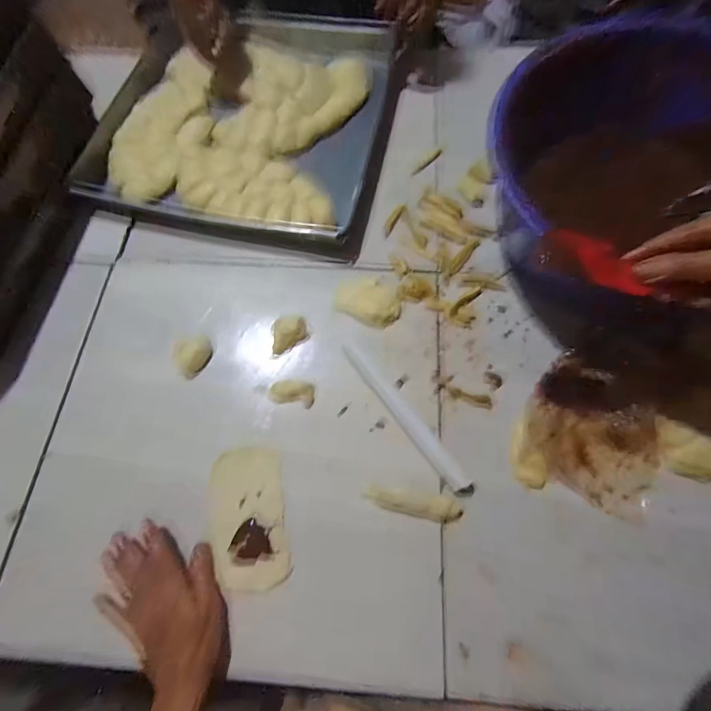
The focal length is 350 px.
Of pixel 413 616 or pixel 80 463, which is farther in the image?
pixel 80 463

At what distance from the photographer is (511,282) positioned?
49.8 centimetres

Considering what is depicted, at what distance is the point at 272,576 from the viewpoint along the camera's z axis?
396 millimetres

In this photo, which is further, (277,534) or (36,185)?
(36,185)

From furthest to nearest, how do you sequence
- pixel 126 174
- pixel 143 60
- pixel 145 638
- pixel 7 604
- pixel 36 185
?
pixel 143 60 > pixel 126 174 > pixel 36 185 > pixel 7 604 > pixel 145 638

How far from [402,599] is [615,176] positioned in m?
0.56

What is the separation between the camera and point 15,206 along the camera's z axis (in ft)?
1.53

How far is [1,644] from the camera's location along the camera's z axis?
0.39 metres

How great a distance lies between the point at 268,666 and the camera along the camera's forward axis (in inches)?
14.50

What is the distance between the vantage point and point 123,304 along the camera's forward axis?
0.52 metres

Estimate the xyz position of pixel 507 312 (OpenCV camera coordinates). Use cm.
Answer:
(21.3, -6.1, 48.9)

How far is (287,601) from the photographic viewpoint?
0.39 m

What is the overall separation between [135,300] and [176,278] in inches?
2.65

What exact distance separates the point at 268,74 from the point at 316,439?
0.65 metres

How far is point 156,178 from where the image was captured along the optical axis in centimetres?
55.2

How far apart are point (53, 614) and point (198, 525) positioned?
8.45 inches

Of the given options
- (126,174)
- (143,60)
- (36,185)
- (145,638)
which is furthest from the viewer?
(143,60)

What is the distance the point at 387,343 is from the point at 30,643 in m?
0.54

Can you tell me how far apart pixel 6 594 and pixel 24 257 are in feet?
1.37

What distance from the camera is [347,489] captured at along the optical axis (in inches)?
17.22

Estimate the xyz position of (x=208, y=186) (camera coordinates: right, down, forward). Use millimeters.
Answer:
(-231, -267, 540)

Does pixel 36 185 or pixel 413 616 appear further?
pixel 36 185

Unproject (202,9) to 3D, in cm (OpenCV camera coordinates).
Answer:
(-25.0, -56.7, 55.2)
